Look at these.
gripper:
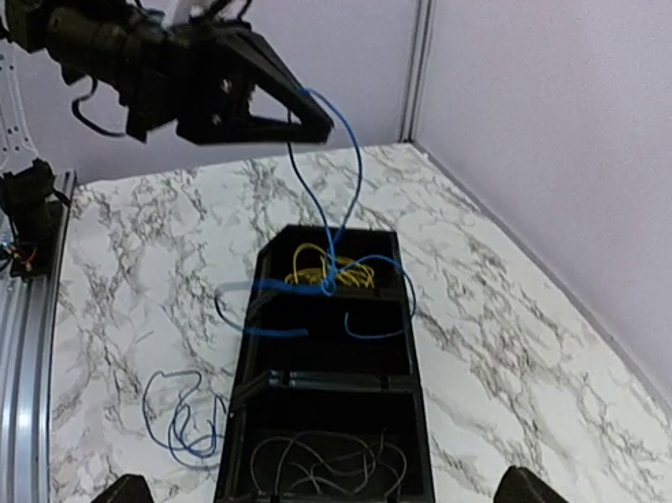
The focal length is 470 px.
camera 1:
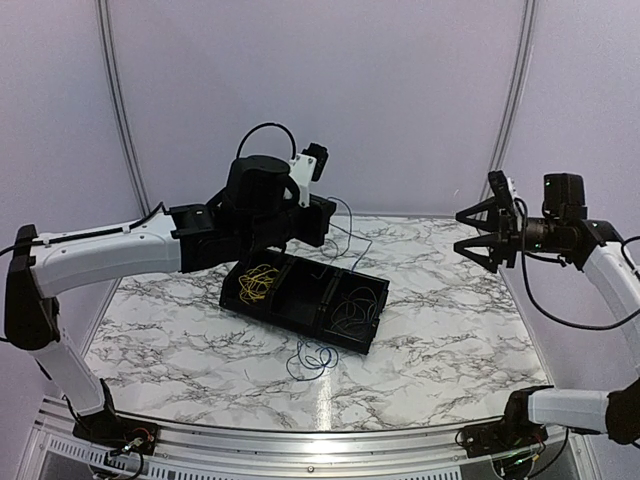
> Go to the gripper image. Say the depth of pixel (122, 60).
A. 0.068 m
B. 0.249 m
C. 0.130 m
B.
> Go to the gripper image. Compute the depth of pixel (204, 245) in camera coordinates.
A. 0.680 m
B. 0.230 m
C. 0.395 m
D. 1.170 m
A.
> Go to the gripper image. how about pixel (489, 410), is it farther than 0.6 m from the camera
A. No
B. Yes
A.
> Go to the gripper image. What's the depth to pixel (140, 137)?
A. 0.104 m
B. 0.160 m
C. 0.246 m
C.
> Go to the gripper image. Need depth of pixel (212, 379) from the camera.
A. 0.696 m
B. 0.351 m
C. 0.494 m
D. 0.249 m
C.
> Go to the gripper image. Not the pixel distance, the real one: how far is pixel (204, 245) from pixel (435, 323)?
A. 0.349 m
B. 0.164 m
A.
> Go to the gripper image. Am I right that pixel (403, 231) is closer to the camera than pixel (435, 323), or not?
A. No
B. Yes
A.
